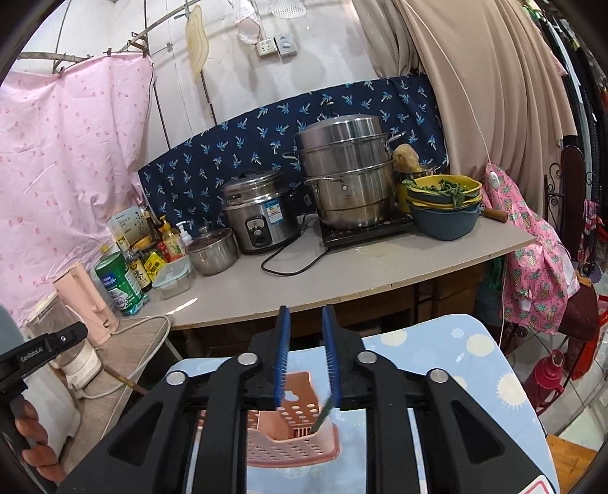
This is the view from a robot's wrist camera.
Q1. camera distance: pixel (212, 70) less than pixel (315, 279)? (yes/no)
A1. No.

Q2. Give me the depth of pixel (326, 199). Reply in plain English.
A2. Roughly 26.2 inches.

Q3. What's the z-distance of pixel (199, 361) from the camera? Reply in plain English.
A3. 18.0 inches.

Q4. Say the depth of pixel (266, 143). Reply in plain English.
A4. About 34.9 inches from the camera.

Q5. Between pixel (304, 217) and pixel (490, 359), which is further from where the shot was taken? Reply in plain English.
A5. Pixel (304, 217) is deeper.

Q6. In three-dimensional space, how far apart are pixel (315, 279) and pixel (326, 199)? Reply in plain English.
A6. Best guess: 9.4 inches.

